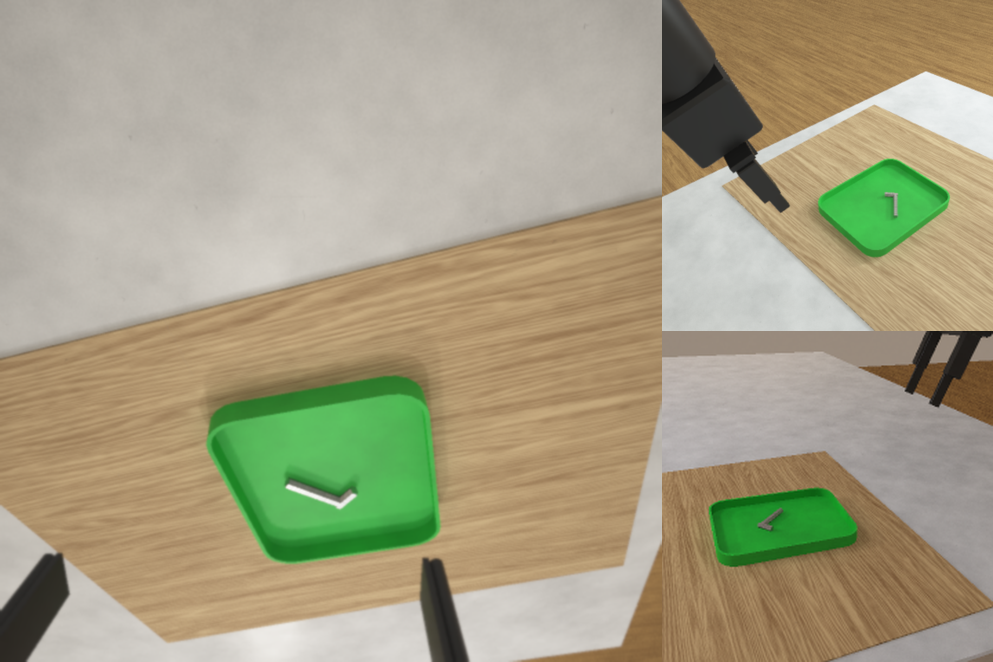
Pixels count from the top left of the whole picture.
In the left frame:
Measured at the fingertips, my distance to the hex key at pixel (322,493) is 244 millimeters.
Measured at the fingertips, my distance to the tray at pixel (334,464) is 228 millimeters.
